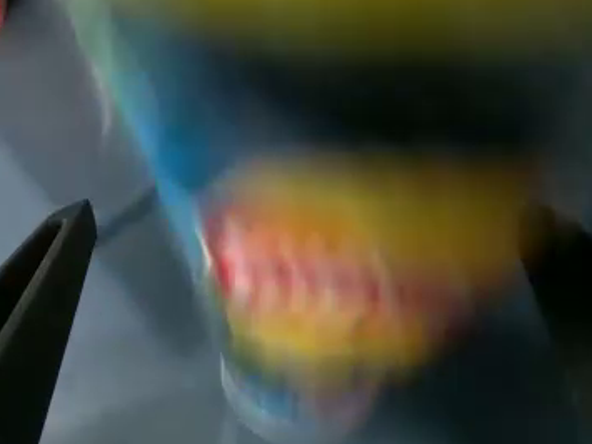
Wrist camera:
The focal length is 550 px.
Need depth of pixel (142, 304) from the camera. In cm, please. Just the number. 23.2
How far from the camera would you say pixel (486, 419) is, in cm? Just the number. 21.3
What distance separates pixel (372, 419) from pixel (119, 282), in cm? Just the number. 12.1
